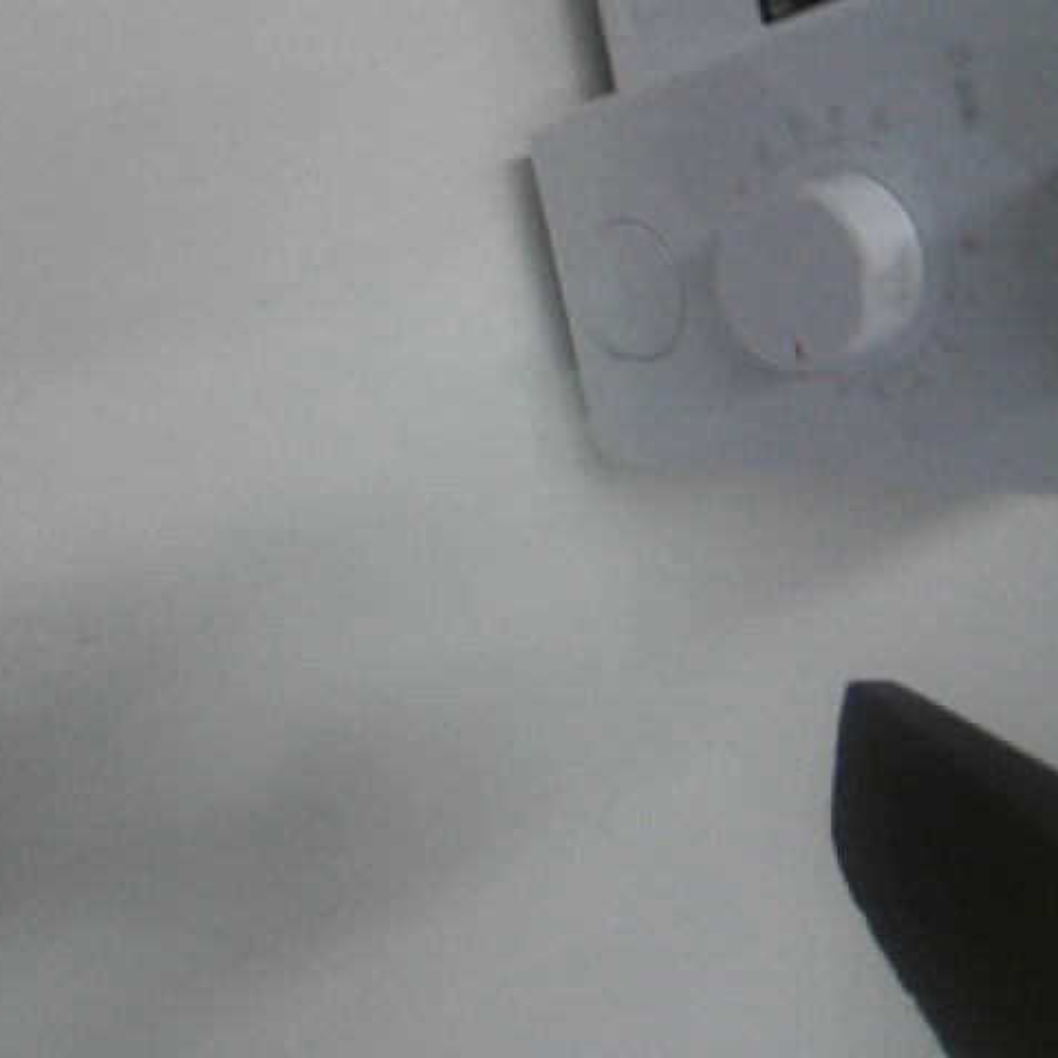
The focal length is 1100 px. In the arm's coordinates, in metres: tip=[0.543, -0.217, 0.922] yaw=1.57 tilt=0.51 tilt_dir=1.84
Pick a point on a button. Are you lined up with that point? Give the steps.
Button: at (638, 289)
Spot straight below the gripper: (60, 515)
Error right in the picture: about 0.137 m
Error up in the picture: about 0.050 m
Picture right, in the arm's axes = (cos(yaw), sin(yaw)) = (cos(1.57), sin(1.57)) = (0.001, 1.000)
Picture up, in the arm's axes = (-sin(yaw), cos(yaw)) = (-1.000, 0.001)
Move = error right * picture right + error up * picture up = 0.137 * (0.001, 1.000) + 0.050 * (-1.000, 0.001) = (-0.050, 0.137) m
Target = tip + move = (0.543, -0.217) + (-0.050, 0.137) = (0.493, -0.080) m
Length of the move = sqrt((-0.050)^2 + 0.137^2) = 0.146 m
Lined up (within 0.02 m)? 0.146 >= 0.02, so no
